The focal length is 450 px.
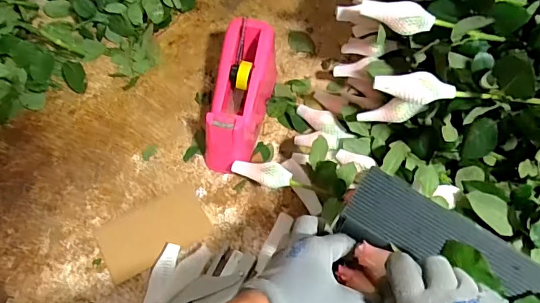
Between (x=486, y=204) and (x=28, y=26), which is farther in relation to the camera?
(x=28, y=26)

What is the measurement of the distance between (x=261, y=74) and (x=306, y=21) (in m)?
0.21

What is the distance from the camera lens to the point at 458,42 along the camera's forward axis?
51.1cm

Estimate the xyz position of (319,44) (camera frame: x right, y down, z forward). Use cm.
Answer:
(8.3, -18.0, 75.2)

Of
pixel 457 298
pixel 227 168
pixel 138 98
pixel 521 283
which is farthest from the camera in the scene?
pixel 138 98

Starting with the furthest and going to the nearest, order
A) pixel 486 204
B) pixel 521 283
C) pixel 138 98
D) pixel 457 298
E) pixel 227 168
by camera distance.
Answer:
1. pixel 138 98
2. pixel 227 168
3. pixel 486 204
4. pixel 521 283
5. pixel 457 298

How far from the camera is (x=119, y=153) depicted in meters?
0.65

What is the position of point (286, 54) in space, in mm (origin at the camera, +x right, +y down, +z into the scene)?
(28, -161, 743)

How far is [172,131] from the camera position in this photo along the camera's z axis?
670 mm

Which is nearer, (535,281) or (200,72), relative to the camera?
(535,281)

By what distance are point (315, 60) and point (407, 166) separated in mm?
239

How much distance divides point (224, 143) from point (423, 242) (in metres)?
0.27

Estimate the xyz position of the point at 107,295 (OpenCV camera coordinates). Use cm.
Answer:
(-20.1, 17.8, 55.6)

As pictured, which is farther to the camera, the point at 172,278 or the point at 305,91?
the point at 305,91

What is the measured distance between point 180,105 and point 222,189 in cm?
15.7

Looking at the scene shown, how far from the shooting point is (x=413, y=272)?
35.1cm

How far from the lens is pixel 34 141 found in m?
0.65

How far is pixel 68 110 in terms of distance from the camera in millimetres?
676

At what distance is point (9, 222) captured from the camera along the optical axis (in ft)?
1.94

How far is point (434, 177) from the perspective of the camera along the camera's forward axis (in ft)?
1.75

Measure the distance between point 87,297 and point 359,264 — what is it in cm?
34.3

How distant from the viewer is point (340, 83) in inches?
28.32

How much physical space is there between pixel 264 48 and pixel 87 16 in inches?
12.03
